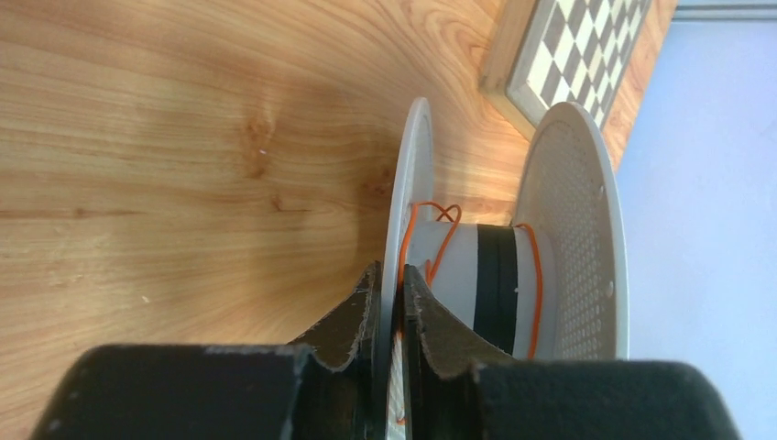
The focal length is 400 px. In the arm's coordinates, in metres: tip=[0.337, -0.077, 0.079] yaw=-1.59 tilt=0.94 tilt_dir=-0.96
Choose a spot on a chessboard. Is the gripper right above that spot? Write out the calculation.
Chessboard: pixel (578, 38)
Spot straight below the gripper: (280, 219)
Offset right in the image: about 0.293 m
Offset up in the image: about 0.094 m
Image right, in the arm's axes = (cos(yaw), sin(yaw)) = (cos(-1.59), sin(-1.59)) = (-0.019, -1.000)
Image up, in the arm's axes = (-sin(yaw), cos(yaw)) = (1.000, -0.019)
Move = offset right * image right + offset up * image up = 0.293 * (-0.019, -1.000) + 0.094 * (1.000, -0.019) = (0.088, -0.295) m
Goal = tip + move = (0.337, -0.077) + (0.088, -0.295) = (0.425, -0.372) m
Length of the move = sqrt(0.088^2 + (-0.295)^2) = 0.308 m
Lined up (within 0.02 m)? 0.308 >= 0.02, so no
